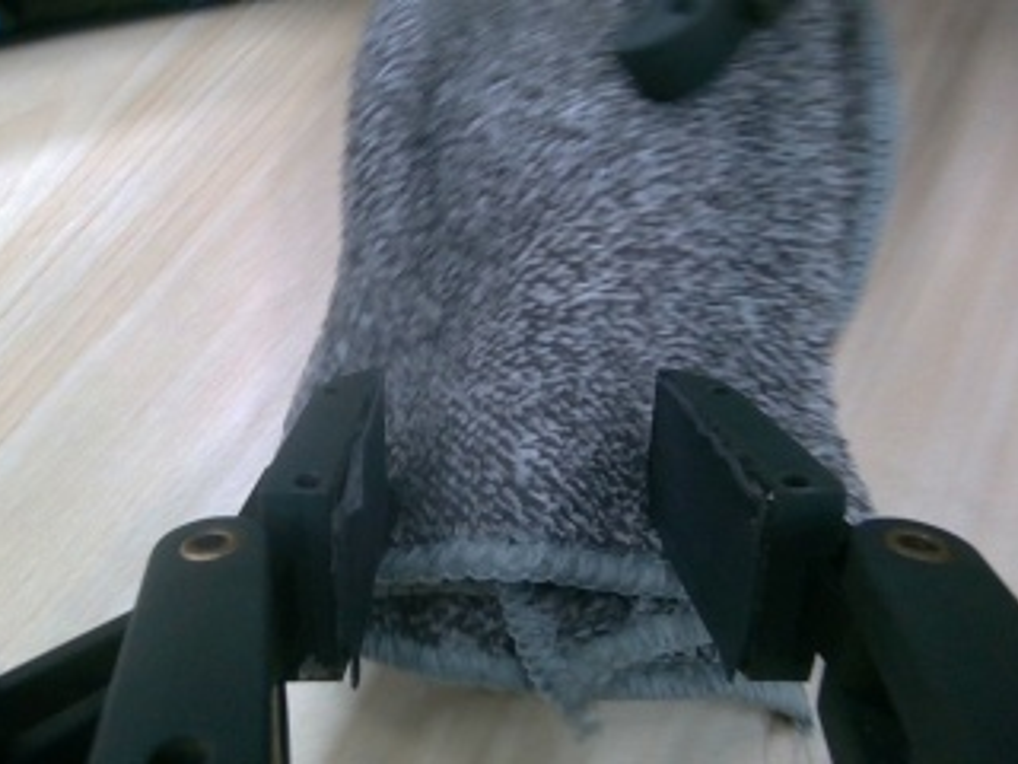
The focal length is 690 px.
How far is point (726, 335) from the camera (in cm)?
9.7
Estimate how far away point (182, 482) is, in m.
0.13
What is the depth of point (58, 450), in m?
0.13
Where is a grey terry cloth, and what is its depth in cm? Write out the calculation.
Position in the image: (602, 237)
Edge pixels: (326, 330), (828, 362)
Size in pixels = √((828 − 326)² + (362 − 330)²) = 503 px
Actual size ≈ 7.6 cm
Distance = focal length × actual size ÷ size in pixels = 690 × 7.6 ÷ 503 = 10.4 cm
